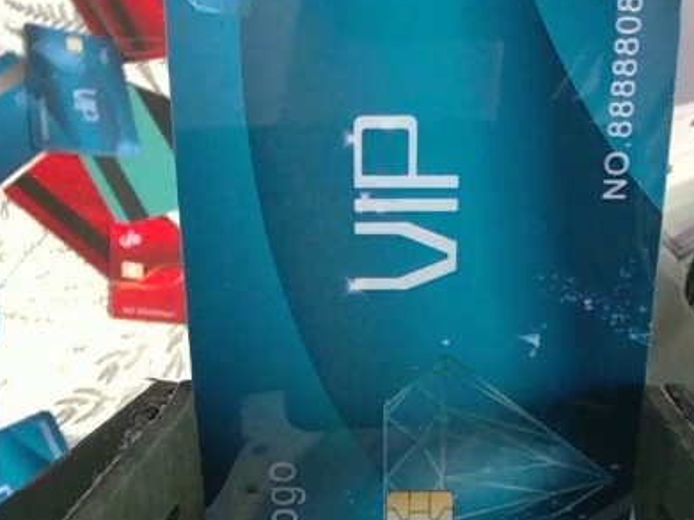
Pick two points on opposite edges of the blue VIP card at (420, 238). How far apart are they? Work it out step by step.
Actual size ≈ 5.3 cm
Edge pixels: (183, 238), (659, 238)
Apparent size = 659 - 183 = 476 px
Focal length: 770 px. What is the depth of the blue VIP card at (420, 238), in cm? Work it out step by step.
Distance = focal length × actual size / apparent size = 770 × 5.3 / 476 = 8.6 cm
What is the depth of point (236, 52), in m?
0.080
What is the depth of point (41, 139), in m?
0.398
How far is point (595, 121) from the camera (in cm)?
8.3
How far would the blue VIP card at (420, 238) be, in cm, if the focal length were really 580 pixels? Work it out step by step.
Distance = focal length × actual size / apparent size = 580 × 5.3 / 476 = 6.5 cm
